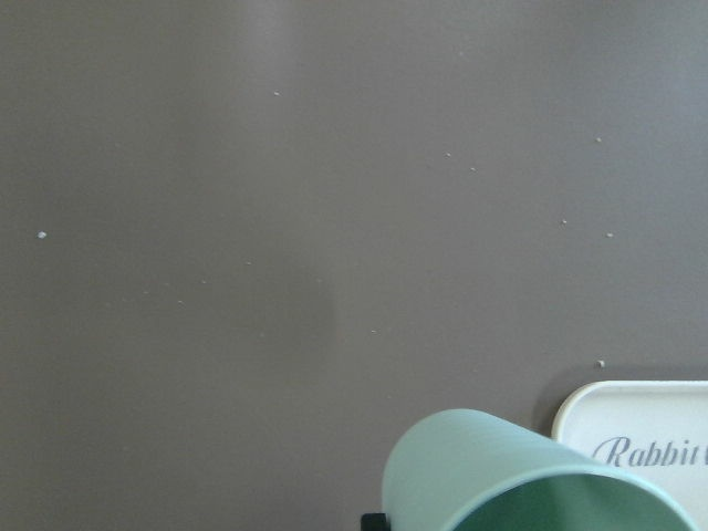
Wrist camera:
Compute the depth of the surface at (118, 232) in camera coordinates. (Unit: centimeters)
28.4

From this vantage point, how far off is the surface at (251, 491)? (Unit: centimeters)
28.2

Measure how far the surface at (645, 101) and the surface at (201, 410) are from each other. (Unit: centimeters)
33.6

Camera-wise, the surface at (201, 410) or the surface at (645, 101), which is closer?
surface at (201, 410)

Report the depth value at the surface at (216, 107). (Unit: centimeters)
29.7

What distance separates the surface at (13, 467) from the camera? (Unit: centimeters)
26.7

